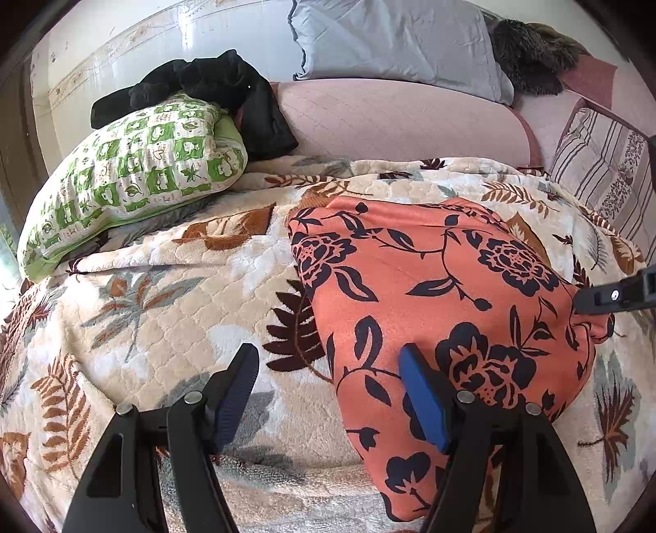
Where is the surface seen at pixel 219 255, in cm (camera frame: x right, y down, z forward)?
(-11.8, -3.0, 25.7)

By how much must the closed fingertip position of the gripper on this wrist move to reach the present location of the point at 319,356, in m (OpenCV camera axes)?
(-0.006, 0.021, 0.053)

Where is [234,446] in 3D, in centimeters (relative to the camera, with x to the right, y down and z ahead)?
(-6.1, 10.8, 13.2)

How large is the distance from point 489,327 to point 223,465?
178mm

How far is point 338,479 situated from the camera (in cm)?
10.9

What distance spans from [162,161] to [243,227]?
0.539 feet

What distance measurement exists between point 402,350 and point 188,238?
0.267 m

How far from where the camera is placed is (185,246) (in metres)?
0.253

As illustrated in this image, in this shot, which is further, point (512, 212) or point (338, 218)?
point (512, 212)

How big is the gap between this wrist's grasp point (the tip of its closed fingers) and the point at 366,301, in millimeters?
34

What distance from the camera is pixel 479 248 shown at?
0.171m

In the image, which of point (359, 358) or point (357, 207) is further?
point (357, 207)

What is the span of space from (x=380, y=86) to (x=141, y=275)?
55.4 cm

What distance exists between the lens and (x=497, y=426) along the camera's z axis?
0.194 ft

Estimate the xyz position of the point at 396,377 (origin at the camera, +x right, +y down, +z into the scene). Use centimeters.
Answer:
(3.3, 4.6, 11.2)

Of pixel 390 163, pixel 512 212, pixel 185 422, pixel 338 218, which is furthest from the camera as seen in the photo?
pixel 390 163

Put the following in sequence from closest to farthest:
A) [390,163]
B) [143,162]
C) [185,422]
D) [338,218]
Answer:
[185,422] < [338,218] < [143,162] < [390,163]

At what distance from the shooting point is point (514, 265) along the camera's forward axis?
15.8cm

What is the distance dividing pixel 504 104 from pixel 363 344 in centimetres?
84.3

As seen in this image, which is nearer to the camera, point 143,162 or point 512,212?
point 143,162

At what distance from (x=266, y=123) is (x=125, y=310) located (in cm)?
37.3

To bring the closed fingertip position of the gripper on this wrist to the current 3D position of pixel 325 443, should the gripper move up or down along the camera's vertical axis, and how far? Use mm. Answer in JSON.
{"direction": "down", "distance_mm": 68}

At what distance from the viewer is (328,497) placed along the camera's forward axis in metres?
0.108

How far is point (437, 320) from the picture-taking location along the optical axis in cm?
12.6

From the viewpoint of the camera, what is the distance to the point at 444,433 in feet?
0.202

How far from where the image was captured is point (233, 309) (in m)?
0.217

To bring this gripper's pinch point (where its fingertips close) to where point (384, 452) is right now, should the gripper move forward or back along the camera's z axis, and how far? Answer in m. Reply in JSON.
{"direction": "back", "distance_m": 0.036}
